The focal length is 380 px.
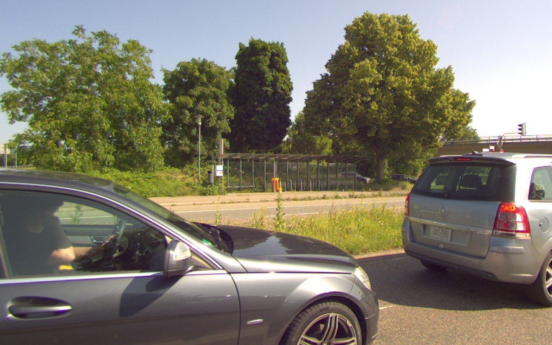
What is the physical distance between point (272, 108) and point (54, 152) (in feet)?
56.5

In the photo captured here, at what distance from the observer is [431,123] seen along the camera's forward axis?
2719 centimetres

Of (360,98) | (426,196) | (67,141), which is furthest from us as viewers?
(360,98)

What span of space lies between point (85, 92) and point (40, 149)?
13.8 ft

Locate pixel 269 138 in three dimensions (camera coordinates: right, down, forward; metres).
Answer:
(-0.53, -3.00, 34.29)

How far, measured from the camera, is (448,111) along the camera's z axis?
27.1 m

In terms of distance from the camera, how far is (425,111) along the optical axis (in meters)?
27.3

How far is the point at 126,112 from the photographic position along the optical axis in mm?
28374

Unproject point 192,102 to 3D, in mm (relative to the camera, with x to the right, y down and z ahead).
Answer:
(-6369, -5172, 29389)

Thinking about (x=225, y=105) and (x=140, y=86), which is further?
(x=225, y=105)

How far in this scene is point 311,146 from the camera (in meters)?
42.5

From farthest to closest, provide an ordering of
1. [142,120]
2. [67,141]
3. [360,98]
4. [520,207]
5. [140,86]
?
1. [360,98]
2. [142,120]
3. [140,86]
4. [67,141]
5. [520,207]

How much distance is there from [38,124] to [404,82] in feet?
78.6

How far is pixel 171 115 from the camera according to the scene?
2909cm

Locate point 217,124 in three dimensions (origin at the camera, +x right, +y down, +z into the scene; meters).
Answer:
(-4.56, -3.63, 29.73)

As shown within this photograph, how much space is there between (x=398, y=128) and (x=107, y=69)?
22.8 metres

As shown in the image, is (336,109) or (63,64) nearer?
(63,64)

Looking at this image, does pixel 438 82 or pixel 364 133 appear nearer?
pixel 438 82

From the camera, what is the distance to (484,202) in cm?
395

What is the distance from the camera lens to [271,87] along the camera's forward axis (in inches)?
1285

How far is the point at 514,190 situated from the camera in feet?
12.8

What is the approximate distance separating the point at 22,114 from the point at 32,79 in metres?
4.55

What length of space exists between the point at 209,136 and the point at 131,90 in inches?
388
